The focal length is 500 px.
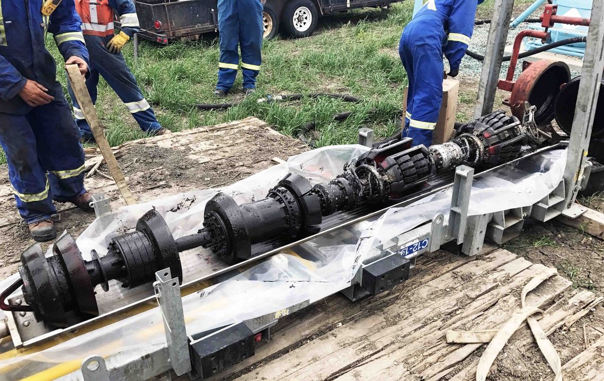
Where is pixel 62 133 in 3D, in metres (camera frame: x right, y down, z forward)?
(-1.68, -0.40, 3.48)

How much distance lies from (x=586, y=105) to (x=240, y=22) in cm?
472

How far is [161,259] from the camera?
2.15m

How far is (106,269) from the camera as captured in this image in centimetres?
210

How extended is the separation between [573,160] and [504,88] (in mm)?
1326

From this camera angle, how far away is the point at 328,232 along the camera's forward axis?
8.43 feet

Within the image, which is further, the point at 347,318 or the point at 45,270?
the point at 347,318

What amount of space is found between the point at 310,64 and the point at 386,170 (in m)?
5.30

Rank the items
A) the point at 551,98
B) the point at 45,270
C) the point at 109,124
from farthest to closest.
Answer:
the point at 109,124
the point at 551,98
the point at 45,270

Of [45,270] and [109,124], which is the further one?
[109,124]

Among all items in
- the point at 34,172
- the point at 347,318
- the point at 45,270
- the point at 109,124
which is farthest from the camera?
the point at 109,124

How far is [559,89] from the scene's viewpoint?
13.4 feet

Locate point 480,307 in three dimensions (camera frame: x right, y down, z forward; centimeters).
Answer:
(92, 60, 256)

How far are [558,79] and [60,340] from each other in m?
3.99

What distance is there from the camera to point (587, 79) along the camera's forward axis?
2.97 meters

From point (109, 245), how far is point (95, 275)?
188 millimetres

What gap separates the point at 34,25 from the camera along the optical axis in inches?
124

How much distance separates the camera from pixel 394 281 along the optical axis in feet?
7.73

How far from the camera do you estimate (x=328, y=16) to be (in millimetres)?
11719

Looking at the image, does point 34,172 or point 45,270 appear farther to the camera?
point 34,172

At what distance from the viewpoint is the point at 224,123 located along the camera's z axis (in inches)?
213

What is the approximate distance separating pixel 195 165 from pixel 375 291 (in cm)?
255

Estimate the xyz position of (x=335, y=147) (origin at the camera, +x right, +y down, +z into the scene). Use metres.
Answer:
(0.24, -0.31, 3.55)
